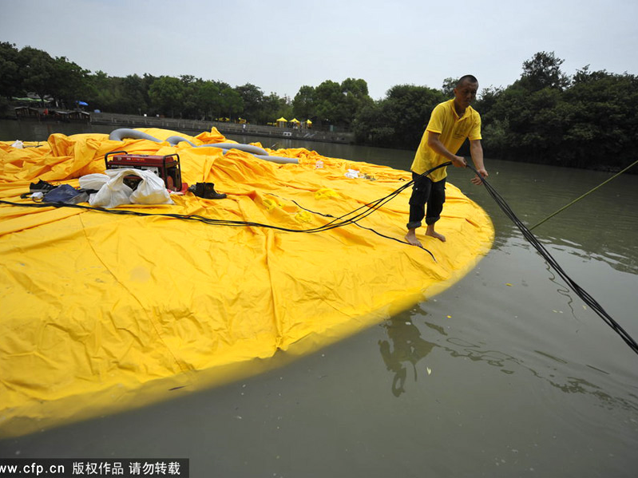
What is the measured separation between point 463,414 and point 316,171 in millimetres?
5816

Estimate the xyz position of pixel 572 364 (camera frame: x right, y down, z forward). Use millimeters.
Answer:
(1707, 844, 2046)

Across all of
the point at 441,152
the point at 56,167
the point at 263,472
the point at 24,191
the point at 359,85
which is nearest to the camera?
the point at 263,472

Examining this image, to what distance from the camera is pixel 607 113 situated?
20136 millimetres

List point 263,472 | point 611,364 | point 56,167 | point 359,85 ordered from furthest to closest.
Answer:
point 359,85 → point 56,167 → point 611,364 → point 263,472

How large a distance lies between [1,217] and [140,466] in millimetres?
2498

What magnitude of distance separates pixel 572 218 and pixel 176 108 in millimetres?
60058

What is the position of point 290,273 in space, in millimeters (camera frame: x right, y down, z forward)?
(-222, 268, 2446)

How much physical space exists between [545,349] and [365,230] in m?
1.83

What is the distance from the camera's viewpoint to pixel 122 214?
2852 mm

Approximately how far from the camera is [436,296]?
2820 millimetres

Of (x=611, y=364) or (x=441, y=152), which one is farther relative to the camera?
(x=441, y=152)

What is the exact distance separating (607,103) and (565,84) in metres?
14.1

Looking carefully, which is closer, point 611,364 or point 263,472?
point 263,472

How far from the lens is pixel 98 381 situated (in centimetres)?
169

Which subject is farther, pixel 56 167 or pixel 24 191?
pixel 56 167

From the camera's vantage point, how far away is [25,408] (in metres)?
1.53

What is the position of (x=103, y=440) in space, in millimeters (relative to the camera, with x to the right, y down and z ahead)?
(-1012, 946, 1497)

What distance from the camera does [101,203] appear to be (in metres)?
3.00

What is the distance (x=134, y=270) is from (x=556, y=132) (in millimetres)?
28265

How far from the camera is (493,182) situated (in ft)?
36.5

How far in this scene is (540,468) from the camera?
142cm

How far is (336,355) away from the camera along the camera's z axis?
6.85 feet
